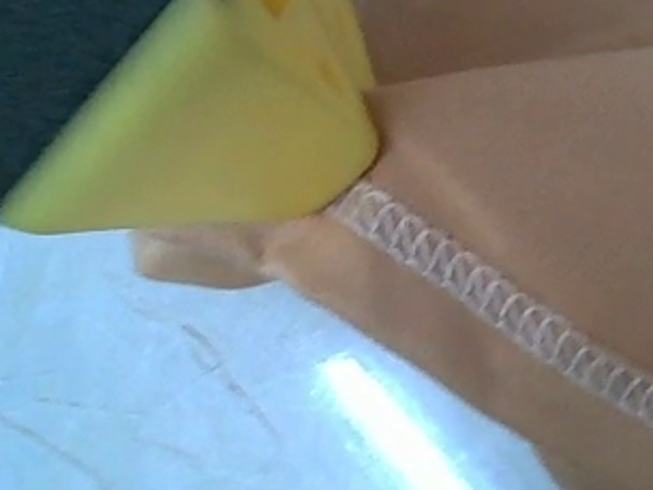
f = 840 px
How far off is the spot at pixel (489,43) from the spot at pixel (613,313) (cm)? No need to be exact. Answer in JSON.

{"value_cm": 5}

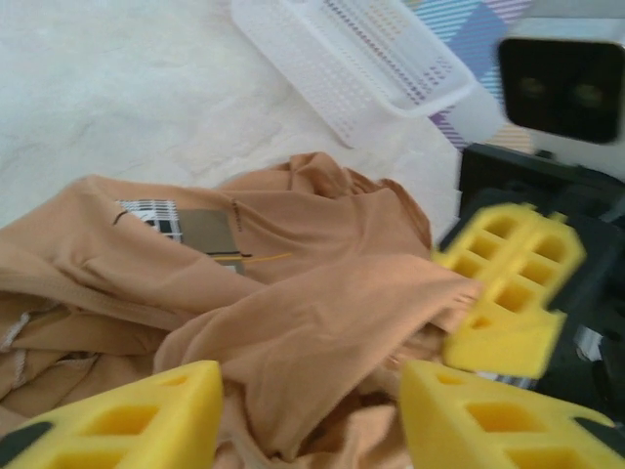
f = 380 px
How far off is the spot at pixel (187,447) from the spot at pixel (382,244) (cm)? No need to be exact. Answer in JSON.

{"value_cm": 40}

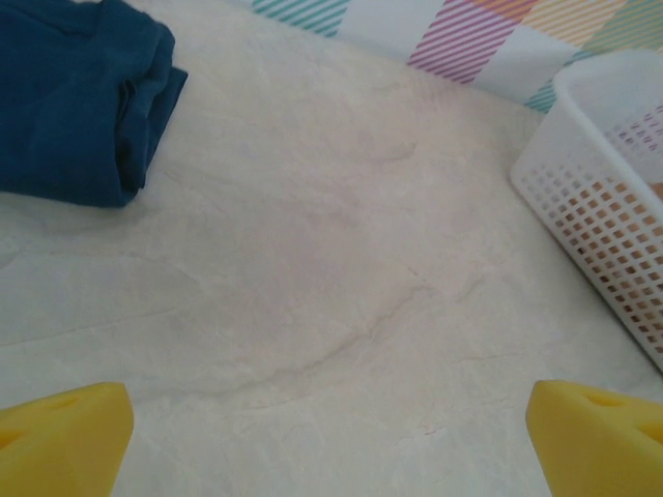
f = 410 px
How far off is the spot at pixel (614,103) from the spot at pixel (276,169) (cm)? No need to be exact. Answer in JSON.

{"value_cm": 39}

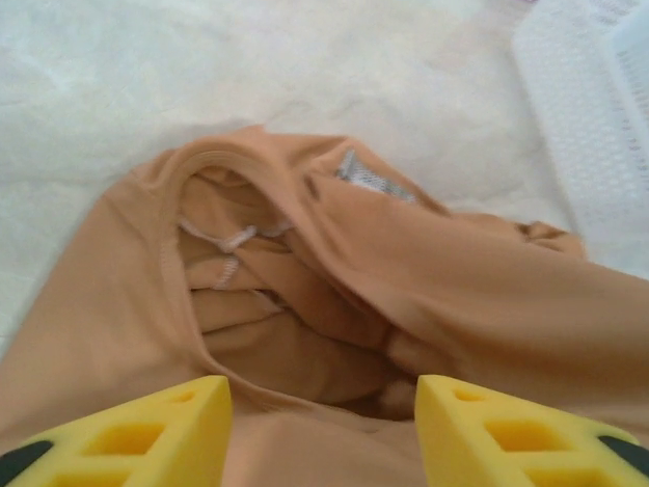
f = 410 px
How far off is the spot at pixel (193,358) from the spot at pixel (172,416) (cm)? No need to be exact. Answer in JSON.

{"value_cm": 15}

